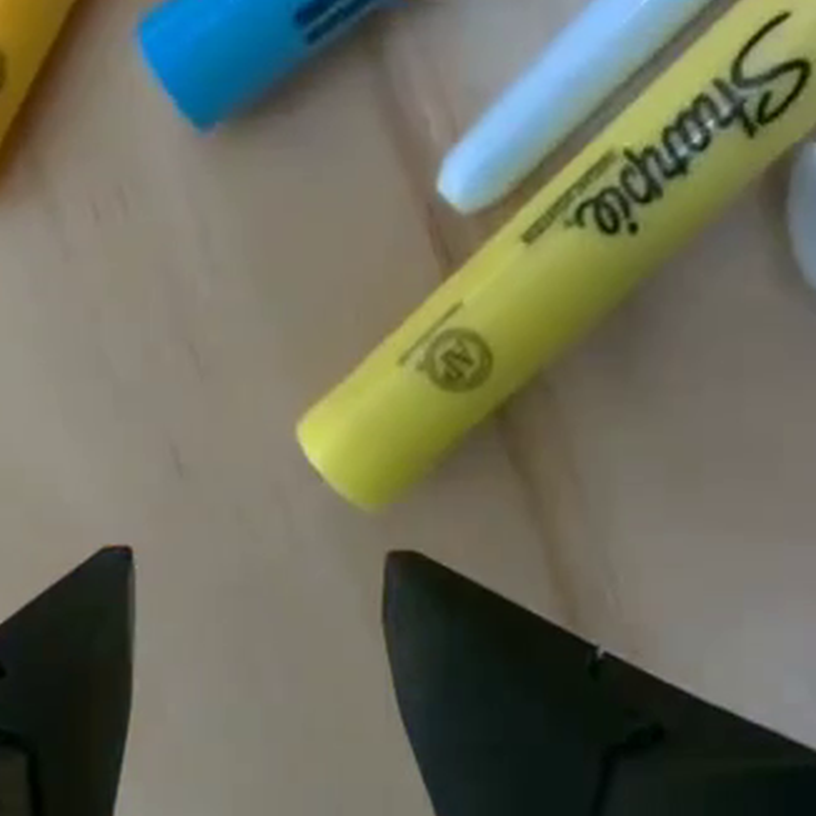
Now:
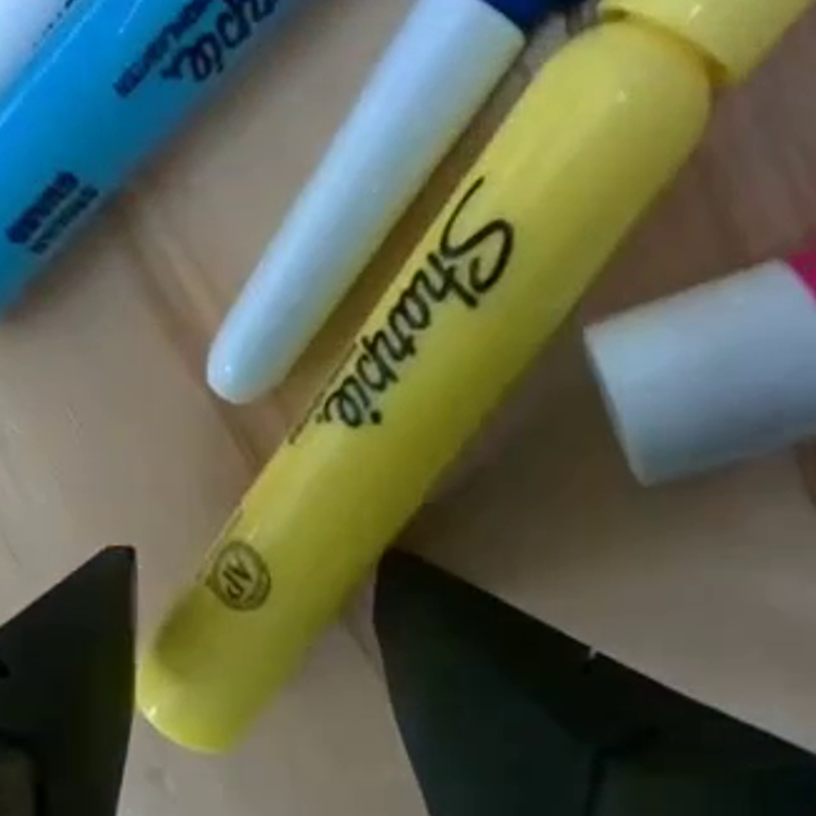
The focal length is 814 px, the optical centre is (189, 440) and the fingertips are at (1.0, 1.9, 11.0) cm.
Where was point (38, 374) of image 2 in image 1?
[259, 170]
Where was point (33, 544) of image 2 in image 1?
[215, 340]
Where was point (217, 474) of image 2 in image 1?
[413, 276]
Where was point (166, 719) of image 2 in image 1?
[327, 458]
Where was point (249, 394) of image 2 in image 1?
[476, 202]
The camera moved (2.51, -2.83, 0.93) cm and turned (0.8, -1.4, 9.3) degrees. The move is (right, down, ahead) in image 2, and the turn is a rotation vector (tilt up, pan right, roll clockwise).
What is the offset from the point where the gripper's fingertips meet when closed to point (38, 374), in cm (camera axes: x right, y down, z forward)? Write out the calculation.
Same point in image 1: (259, 170)
Lens distortion: small
Corrected for the turn = (259, 170) rotated by (-0.8, 1.4, -9.3) degrees = (235, 173)
Shift in y = 173 − 374 = -201 px
Pixels from centre = 173 − 440 = -267 px
Depth = (focal length × move down − pixels from centre × move ahead) / shift = (814 × (-2.83) − (-267) × 0.93) / (-201) = (-2303.62 − (-248.31)) / (-201) = -2055.31 / (-201) = 10.2 cm
Right of the camera = (x − centre x) × depth / focal length = (38 − 189) × 10.2 / 814 = -1.9 cm
Down from the camera = (y − centre y) × depth / focal length = (374 − 440) × 10.2 / 814 = -0.8 cm
From the fingertips = (right, down, depth) − fingertips = (-1.9, -0.8, 10.2) − (1.0, 1.9, 11.0) = (-2.9, -2.7, -0.8) cm
Between the fingers? no
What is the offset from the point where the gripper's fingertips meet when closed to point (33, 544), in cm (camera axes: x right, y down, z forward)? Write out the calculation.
Same point in image 1: (215, 340)
Lens distortion: small
Corrected for the turn = (215, 340) rotated by (-0.8, 1.4, -9.3) degrees = (219, 347)
Shift in y = 347 − 544 = -197 px
Pixels from centre = 347 − 440 = -93 px
Depth = (focal length × move down − pixels from centre × move ahead) / shift = (814 × (-2.83) − (-93) × 0.93) / (-197) = (-2303.62 − (-86.49)) / (-197) = -2217.13 / (-197) = 11.3 cm
Right of the camera = (x − centre x) × depth / focal length = (33 − 189) × 11.3 / 814 = -2.2 cm
Down from the camera = (y − centre y) × depth / focal length = (544 − 440) × 11.3 / 814 = 1.4 cm
From the fingertips = (right, down, depth) − fingertips = (-2.2, 1.4, 11.3) − (1.0, 1.9, 11.0) = (-3.2, -0.5, 0.3) cm
Between the fingers? maybe
